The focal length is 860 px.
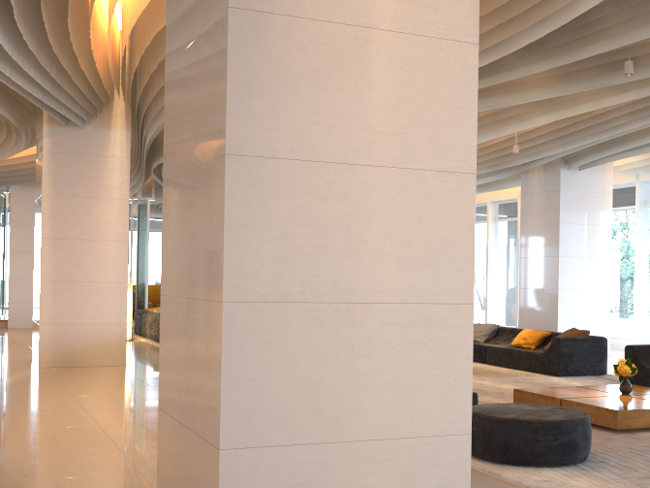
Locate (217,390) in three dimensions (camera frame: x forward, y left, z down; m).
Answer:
(3.66, 0.46, 0.63)

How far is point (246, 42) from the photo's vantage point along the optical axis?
3.72 m

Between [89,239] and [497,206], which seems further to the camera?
[497,206]

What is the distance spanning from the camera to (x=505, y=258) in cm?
2226

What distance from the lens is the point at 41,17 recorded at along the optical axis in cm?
955

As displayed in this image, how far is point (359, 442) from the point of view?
3.86 meters

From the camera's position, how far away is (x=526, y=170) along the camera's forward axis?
56.1 ft

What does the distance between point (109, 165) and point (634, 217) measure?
10958mm

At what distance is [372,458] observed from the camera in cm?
389

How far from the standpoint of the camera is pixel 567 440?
6.19m

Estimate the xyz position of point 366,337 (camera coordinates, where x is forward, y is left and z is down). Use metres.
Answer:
(3.89, -0.19, 0.42)

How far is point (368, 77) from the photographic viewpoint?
3.94 meters

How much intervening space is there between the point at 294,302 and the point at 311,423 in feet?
1.78

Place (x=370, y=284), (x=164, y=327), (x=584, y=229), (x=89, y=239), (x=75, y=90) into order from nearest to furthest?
(x=370, y=284) → (x=164, y=327) → (x=75, y=90) → (x=89, y=239) → (x=584, y=229)

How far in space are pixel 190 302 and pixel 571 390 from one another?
236 inches

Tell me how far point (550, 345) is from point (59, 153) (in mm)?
7697

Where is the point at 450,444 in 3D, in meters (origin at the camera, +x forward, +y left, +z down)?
(4.05, -0.60, 0.95)

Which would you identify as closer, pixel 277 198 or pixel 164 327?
pixel 277 198

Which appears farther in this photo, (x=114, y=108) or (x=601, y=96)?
(x=114, y=108)

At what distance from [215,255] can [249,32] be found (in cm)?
97

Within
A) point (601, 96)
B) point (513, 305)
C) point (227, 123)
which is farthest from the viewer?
point (513, 305)

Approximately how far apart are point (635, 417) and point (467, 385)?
4309 mm

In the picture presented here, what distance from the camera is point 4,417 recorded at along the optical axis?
26.5ft
